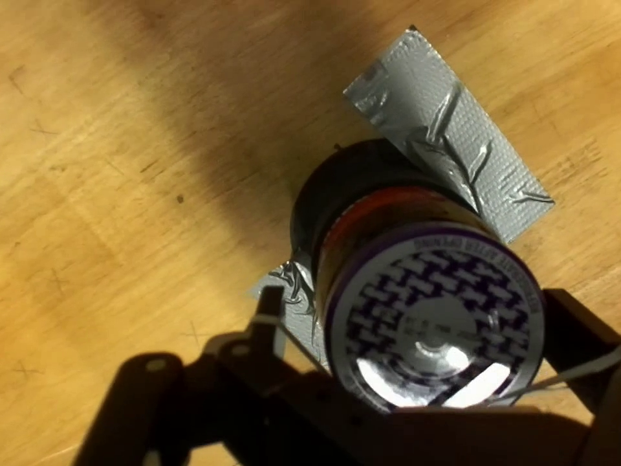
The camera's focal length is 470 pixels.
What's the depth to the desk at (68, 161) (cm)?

I'd estimate 26.2cm.

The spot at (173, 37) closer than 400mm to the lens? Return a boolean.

true

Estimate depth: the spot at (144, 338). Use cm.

Approximately 29.2cm.

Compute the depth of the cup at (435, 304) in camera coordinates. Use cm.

It's roughly 14.2cm from the lens.

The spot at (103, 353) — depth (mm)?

I'd estimate 296mm.

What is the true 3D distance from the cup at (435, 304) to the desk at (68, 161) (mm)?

Estimated: 216mm.

